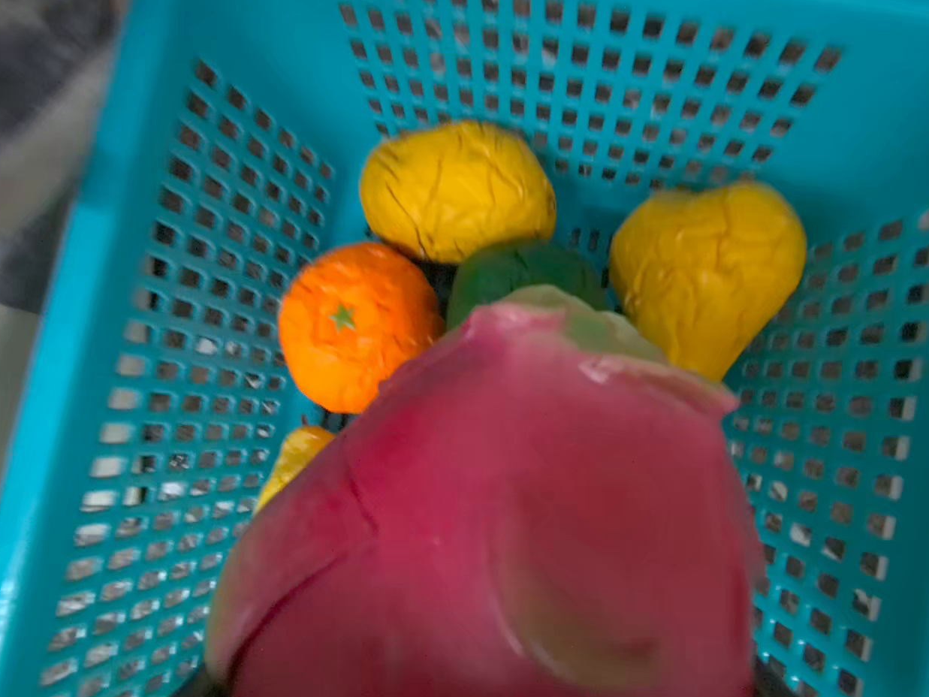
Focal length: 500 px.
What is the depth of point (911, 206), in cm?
15.4
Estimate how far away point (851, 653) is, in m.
0.14
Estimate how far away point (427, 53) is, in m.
0.19
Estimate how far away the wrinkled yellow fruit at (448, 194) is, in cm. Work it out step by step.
Actual size ≈ 7.4 cm
Endpoints: (366, 216), (542, 170)
Size in pixels = √((542 − 366)² + (216 − 170)²) = 182 px
Depth = focal length × actual size / size in pixels = 500 × 7.4 / 182 = 20.3 cm
